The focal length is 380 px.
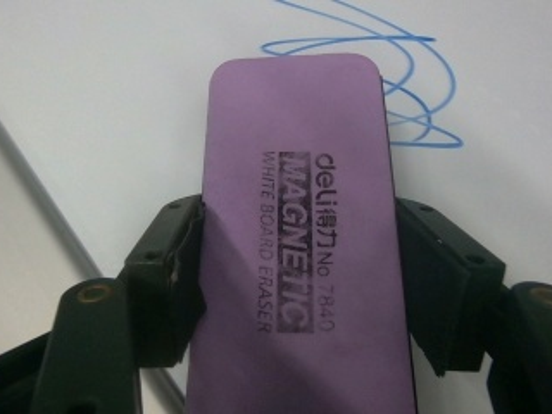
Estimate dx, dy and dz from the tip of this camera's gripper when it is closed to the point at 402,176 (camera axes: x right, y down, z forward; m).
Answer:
(0.040, -0.017, 0.018)

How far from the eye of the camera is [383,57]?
0.15 meters

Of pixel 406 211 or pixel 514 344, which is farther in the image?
pixel 406 211

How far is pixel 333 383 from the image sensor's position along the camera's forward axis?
0.08 meters

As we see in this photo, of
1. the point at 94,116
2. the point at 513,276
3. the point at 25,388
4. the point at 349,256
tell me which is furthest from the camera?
the point at 94,116

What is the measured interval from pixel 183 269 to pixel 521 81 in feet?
0.46

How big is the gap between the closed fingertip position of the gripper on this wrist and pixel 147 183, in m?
0.06

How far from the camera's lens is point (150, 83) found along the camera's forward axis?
146 mm

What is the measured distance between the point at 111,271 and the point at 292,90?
83 millimetres

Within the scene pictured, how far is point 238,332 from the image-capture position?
0.262ft

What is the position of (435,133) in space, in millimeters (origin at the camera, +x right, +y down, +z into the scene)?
(56, -26, 135)

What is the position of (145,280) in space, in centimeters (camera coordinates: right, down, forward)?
(-2.4, 1.3, 6.7)

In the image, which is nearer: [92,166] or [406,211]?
[406,211]

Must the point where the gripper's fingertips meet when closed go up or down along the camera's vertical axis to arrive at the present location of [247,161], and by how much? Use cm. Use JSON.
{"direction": "up", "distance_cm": 1.7}

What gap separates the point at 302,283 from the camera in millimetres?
82

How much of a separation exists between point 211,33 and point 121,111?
4.9 cm

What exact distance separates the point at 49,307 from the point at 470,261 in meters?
0.12

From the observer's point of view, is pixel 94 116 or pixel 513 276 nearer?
pixel 513 276

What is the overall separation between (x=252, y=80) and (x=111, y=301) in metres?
0.06

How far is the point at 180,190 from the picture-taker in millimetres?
131

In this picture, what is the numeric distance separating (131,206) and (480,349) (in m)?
0.11

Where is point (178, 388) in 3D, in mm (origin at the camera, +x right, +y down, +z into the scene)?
(-28, 53, 107)

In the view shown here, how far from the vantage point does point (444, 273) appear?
0.07 metres

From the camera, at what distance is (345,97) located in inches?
3.68

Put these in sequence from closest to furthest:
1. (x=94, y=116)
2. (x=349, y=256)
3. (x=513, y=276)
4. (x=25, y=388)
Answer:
(x=25, y=388) < (x=349, y=256) < (x=513, y=276) < (x=94, y=116)

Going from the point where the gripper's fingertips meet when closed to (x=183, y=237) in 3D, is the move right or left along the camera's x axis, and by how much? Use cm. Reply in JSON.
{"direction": "left", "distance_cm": 2.3}

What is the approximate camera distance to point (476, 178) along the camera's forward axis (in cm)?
13.0
